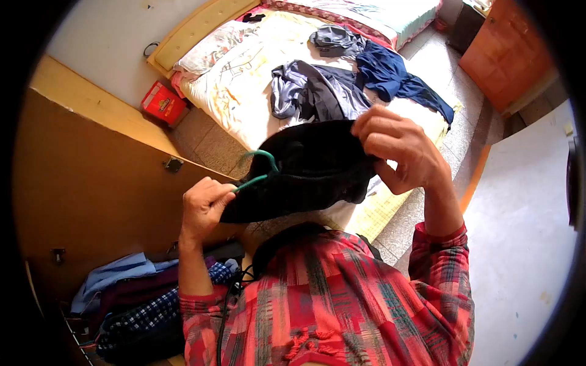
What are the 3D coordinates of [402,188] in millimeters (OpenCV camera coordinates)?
(122, 4, 194)

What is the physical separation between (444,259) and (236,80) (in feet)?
4.41

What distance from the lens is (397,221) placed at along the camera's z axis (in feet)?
4.17

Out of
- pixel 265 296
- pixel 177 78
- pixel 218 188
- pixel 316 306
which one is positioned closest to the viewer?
pixel 316 306

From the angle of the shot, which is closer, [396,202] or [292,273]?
[292,273]

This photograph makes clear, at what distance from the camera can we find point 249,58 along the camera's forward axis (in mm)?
1068

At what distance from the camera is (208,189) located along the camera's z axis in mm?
272

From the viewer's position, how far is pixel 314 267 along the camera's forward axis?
0.995 ft

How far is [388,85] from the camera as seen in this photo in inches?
33.55

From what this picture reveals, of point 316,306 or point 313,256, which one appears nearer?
point 316,306

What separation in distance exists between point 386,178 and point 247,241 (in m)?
1.45

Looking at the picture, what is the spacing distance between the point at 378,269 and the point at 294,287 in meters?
0.14

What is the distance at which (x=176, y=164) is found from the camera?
0.41 meters

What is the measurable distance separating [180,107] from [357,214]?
1.82 meters

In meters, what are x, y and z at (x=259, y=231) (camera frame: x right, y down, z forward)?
(-0.302, 0.370, 1.446)

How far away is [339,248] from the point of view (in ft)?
1.11

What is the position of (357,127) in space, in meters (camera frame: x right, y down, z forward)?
(0.070, -0.068, 0.202)

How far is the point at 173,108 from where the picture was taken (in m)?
1.41

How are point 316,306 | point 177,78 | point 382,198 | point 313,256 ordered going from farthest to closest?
point 177,78
point 382,198
point 313,256
point 316,306

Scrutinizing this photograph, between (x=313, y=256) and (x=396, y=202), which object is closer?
(x=313, y=256)

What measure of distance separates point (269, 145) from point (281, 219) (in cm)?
123.7

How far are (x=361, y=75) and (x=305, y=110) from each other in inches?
17.26

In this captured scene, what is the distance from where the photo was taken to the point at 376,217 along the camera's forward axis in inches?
32.34
